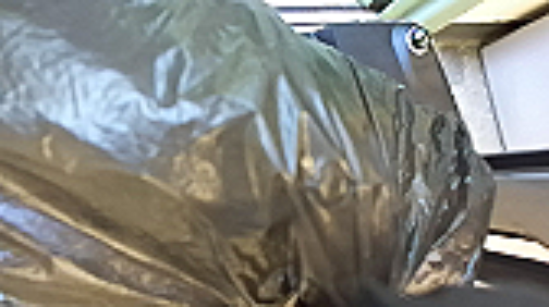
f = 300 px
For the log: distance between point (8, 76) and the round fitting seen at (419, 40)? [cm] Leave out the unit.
65.1
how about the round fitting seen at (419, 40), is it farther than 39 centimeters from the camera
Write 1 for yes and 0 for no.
1
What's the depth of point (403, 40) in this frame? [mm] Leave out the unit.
586
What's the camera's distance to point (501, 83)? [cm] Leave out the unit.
104.3
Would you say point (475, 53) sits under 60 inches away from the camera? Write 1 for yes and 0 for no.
1
